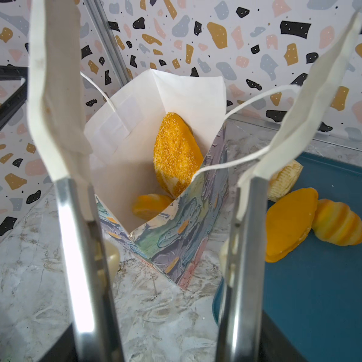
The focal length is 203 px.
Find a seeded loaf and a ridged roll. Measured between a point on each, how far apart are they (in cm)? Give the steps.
Seeded loaf: at (176, 153), depth ≈ 32.1 cm
Ridged roll: at (339, 227), depth ≈ 32.7 cm
Offset across the image ≈ 28.6 cm
Depth offset = 32.7 − 32.1 = 0.6 cm
Straight-line distance = √(offset across the image² + depth offset²) = √(28.6² + 0.6²) = 28.6 cm
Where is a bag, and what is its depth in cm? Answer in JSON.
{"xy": [175, 238], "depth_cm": 25.0}
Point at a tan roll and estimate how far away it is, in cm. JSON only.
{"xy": [285, 180], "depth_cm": 35.6}
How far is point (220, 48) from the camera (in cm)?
49.0
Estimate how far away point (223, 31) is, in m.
0.460
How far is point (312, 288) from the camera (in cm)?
32.9
